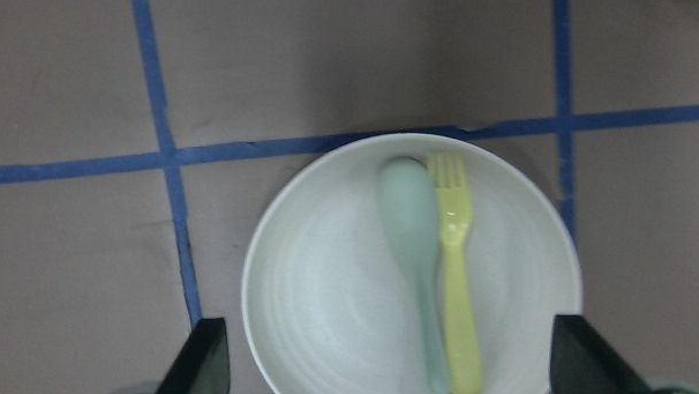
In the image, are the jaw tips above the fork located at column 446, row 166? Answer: No
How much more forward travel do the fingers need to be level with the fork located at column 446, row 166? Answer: 16.5 cm
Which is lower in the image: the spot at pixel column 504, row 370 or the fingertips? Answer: The spot at pixel column 504, row 370
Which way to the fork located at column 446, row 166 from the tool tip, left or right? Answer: Right
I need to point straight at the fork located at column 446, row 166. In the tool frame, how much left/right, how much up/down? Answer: 4.2 cm to the right and 2.4 cm up
